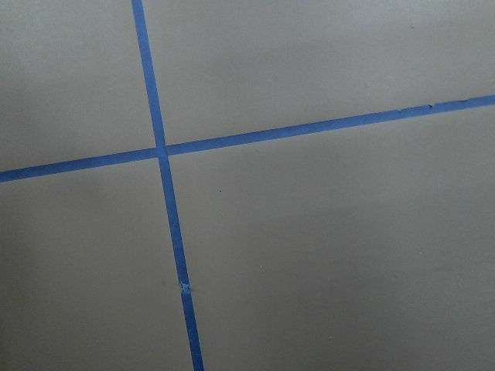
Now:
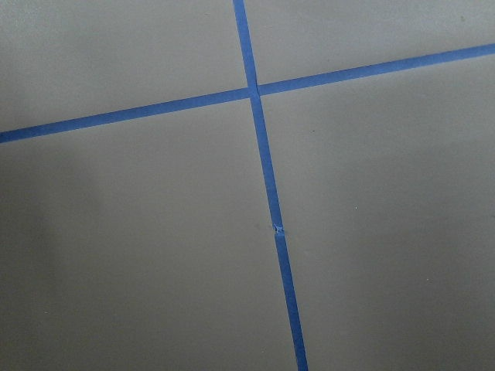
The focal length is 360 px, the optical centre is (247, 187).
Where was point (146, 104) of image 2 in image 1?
[56, 162]
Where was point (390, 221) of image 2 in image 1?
[295, 280]
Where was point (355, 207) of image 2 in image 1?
[260, 266]
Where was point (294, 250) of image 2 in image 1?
[200, 307]
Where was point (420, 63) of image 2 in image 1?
[324, 128]
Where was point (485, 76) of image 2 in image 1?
[387, 141]
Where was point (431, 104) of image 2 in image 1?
[335, 167]
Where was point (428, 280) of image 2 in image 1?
[331, 338]
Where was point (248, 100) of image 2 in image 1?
[156, 159]
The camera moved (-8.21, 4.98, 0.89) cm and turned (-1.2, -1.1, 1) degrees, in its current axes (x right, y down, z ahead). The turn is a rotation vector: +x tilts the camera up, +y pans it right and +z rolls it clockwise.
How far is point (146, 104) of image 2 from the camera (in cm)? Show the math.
Same point in image 1: (56, 162)
Lens distortion: small
Corrected for the turn = (56, 162) rotated by (1.2, 1.1, -1) degrees = (64, 158)
Disparity in x = 64 - 146 = -82 px
Pixels from centre = 64 - 247 = -183 px
Depth = (focal length * move right - pixels from centre * move ahead) / disparity = (360 * (-8.21) - (-183) * 0.89) / (-82) = (-2955.6 - (-162.87)) / (-82) = -2792.73 / (-82) = 34.1 cm
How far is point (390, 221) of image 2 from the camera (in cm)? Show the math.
Same point in image 1: (295, 280)
Lens distortion: small
Corrected for the turn = (295, 280) rotated by (1.2, 1.1, -1) degrees = (303, 271)
Disparity in x = 303 - 390 = -87 px
Pixels from centre = 303 - 247 = 56 px
Depth = (focal length * move right - pixels from centre * move ahead) / disparity = (360 * (-8.21) - 56 * 0.89) / (-87) = (-2955.6 - 49.84) / (-87) = -3005.44 / (-87) = 34.5 cm
